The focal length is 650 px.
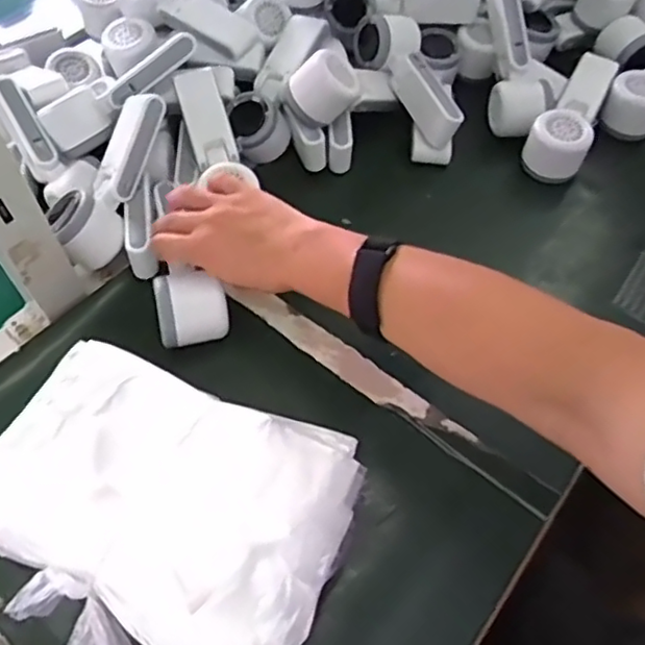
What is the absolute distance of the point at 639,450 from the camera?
1.119ft

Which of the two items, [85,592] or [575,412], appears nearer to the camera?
[575,412]

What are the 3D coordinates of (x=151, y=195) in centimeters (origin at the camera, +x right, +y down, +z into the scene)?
(-15.9, -11.9, 59.3)

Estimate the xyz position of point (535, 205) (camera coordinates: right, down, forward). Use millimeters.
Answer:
(218, -121, 664)

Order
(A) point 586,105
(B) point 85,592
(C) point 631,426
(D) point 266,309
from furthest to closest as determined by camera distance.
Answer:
(A) point 586,105 → (D) point 266,309 → (B) point 85,592 → (C) point 631,426

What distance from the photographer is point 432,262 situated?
421 mm

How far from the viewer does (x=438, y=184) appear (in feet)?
2.214

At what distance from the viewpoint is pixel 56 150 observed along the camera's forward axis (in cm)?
60.3

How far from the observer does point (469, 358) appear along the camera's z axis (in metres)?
0.391

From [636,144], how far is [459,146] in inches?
7.75

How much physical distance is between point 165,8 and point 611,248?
0.506m

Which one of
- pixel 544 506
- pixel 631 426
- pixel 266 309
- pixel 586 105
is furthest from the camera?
pixel 586 105

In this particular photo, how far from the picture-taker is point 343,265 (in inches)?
18.61

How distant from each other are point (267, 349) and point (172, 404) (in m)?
0.112

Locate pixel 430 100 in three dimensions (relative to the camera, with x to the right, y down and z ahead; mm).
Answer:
(110, -225, 643)

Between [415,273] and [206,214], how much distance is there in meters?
0.178

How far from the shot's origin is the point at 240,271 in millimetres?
497

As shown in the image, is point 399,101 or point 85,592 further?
point 399,101

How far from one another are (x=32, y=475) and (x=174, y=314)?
150mm

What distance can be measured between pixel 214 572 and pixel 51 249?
0.898 ft

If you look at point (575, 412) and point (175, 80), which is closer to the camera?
point (575, 412)

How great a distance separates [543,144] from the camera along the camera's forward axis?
628 mm

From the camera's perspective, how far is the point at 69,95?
1.965ft
